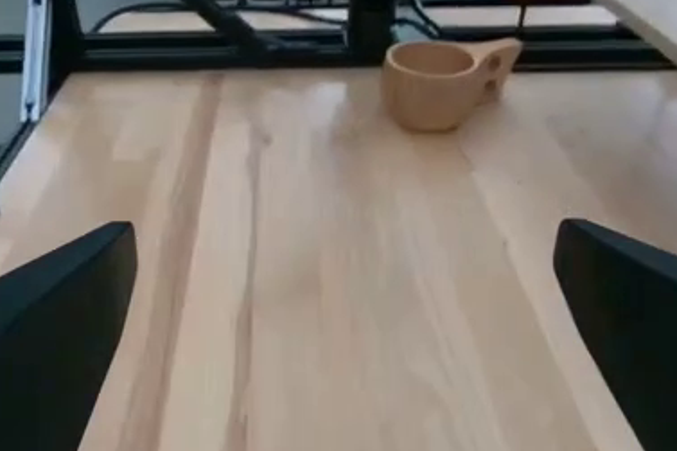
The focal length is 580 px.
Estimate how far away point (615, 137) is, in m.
0.557
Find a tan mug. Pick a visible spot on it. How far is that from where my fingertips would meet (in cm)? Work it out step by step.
Where the fingertips would meet: pixel (344, 244), depth ≈ 10.9 cm
Tan mug: pixel (442, 78), depth ≈ 53.1 cm
Forward = object depth - fingertip depth = 53.1 - 10.9 = 42.2 cm
Right of the fingertips ≈ 13.1 cm
Down from the fingertips ≈ -8.0 cm
Distance = √(forward² + right² + down²) = √(42.2² + 13.1² + (-8.0)²) = 44.9 cm
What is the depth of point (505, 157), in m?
0.534
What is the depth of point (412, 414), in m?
0.326
